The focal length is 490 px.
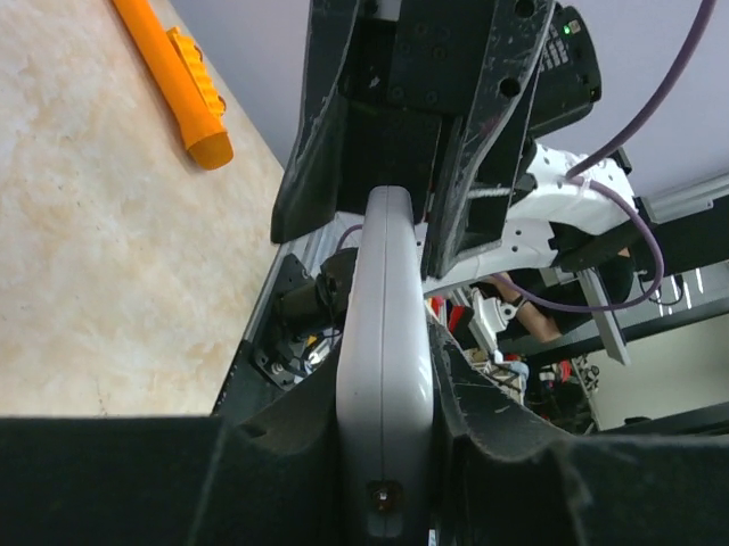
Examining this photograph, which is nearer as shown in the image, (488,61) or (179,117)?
(488,61)

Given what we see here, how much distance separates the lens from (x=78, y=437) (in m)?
0.035

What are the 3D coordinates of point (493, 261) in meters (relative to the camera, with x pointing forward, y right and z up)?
(0.545, 0.146, 0.013)

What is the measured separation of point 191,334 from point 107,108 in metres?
0.231

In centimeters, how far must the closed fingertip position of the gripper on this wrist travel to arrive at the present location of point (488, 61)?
11.0

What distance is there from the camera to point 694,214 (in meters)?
0.894

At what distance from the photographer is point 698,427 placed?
3.696 m

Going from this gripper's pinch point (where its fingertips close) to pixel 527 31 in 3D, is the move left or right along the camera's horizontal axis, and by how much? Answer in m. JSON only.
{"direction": "right", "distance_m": 0.051}

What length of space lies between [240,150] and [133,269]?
28.8 cm

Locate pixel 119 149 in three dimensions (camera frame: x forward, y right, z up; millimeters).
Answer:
(479, -231, 117)

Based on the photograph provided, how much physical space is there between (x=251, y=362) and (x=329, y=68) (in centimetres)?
40.7

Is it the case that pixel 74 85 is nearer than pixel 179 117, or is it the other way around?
pixel 74 85

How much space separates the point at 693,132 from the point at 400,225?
806 millimetres

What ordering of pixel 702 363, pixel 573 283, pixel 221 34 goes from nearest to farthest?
pixel 221 34
pixel 573 283
pixel 702 363

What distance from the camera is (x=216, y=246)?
1.839 ft

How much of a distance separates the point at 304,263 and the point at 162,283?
27.8cm

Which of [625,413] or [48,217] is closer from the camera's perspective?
[48,217]

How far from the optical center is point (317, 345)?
64.7cm

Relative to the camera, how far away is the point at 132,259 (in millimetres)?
447

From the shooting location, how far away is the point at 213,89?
2.000 feet

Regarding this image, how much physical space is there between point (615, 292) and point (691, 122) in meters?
0.422

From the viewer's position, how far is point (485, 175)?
205mm

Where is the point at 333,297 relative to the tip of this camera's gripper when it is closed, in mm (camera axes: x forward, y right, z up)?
(416, -45, -9)

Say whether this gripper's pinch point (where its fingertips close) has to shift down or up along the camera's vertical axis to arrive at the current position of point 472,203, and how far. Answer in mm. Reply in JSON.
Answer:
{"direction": "up", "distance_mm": 49}

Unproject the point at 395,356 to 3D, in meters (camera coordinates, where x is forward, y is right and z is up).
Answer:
(0.085, 0.006, -0.014)

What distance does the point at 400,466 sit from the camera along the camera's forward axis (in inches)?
3.14

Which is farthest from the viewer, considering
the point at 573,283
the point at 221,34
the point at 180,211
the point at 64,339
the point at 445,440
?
the point at 573,283
